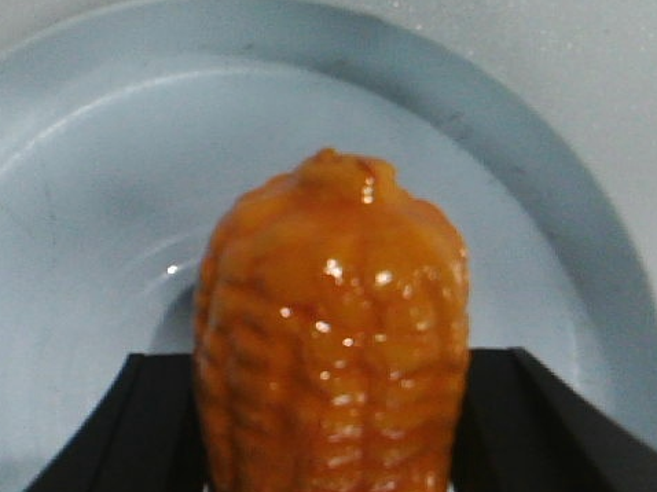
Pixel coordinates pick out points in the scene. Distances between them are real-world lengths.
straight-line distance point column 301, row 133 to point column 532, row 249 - 6.0 cm
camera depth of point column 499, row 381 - 10.5 cm
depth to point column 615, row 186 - 16.1 cm
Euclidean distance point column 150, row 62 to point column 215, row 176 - 2.8 cm
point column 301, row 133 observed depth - 15.3 cm
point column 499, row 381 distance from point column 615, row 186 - 7.8 cm
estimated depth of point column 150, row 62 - 14.4 cm
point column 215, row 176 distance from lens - 15.3 cm
